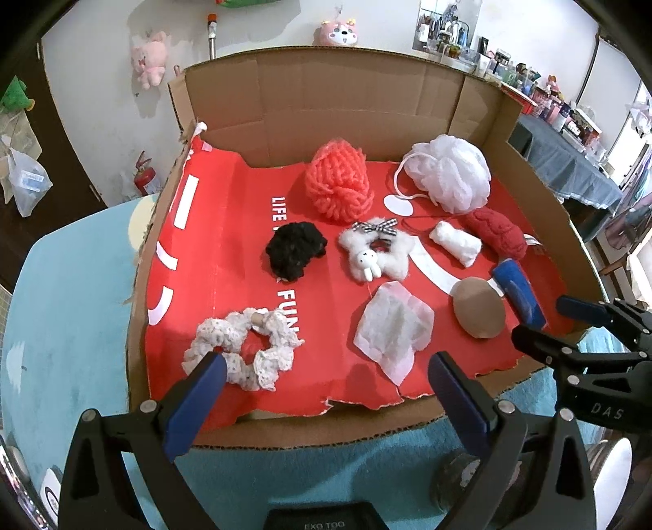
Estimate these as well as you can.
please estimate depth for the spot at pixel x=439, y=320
About 6.9 inches
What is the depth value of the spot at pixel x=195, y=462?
About 4.7 inches
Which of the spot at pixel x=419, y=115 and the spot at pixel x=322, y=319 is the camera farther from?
The spot at pixel x=419, y=115
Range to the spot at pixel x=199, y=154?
About 7.6 inches
